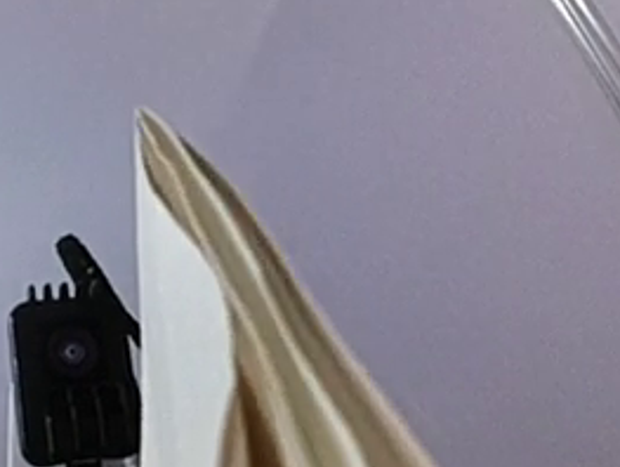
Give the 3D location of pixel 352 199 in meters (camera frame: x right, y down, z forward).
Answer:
(0.038, -0.030, 0.713)

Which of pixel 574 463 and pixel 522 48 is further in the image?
pixel 522 48

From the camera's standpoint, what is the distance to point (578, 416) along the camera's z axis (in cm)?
71.8

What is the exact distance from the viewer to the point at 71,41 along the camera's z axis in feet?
2.266

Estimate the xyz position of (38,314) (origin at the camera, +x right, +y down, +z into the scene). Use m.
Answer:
(-0.080, 0.024, 0.226)

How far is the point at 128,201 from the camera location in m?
0.674

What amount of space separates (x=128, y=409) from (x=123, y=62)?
0.526m

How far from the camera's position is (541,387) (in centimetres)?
71.5

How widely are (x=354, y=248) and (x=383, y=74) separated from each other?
0.555ft

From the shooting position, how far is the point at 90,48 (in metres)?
0.693

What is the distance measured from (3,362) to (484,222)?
0.446 metres

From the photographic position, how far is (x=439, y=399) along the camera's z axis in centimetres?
69.4

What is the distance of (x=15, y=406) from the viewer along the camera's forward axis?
8.66 inches

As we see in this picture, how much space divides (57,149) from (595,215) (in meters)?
0.511

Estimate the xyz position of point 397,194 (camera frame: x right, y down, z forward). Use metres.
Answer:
(0.079, -0.035, 0.722)

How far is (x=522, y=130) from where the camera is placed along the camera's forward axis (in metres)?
0.761

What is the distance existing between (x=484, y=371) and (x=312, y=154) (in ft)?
0.813

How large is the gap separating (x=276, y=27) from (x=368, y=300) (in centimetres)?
26.4

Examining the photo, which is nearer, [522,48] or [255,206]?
[255,206]

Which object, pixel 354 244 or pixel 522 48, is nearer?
pixel 354 244

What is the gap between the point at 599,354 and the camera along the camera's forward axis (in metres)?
0.734
